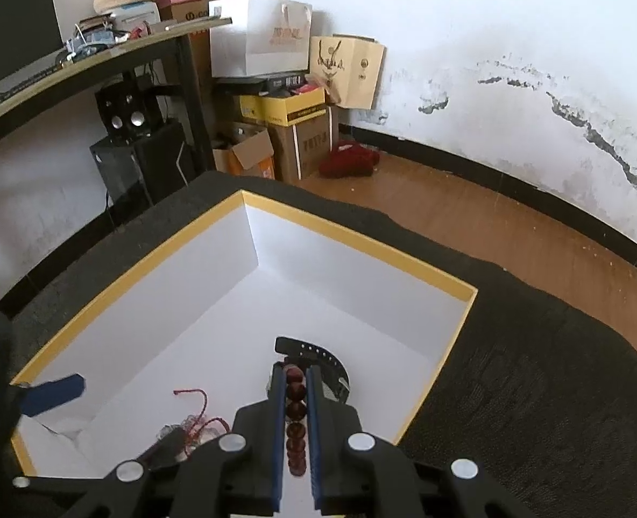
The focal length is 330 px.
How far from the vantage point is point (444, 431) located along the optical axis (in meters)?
0.246

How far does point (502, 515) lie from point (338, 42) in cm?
158.1

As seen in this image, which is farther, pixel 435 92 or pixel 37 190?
pixel 435 92

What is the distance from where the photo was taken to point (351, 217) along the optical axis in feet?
1.556

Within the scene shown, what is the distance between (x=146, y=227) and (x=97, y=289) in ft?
0.451

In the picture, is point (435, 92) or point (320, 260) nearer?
point (320, 260)

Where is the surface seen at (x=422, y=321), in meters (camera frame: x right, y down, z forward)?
(0.089, 0.051, 0.270)

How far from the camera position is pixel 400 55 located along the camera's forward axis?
50.03 inches

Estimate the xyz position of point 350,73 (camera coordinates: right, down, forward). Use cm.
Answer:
(15.2, -82.8, 129.7)

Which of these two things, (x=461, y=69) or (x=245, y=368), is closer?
(x=245, y=368)

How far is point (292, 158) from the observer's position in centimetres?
134.3

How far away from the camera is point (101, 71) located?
22.04 inches

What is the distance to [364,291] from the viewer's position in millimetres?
299

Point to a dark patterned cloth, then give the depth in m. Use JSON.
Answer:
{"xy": [537, 403], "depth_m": 0.252}

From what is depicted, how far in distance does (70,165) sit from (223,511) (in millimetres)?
1381

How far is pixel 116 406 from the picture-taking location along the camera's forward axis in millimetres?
260

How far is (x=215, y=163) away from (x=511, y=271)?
1.105 metres

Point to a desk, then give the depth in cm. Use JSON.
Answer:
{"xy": [52, 81], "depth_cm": 44.5}

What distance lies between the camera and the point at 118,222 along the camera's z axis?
3.978 ft
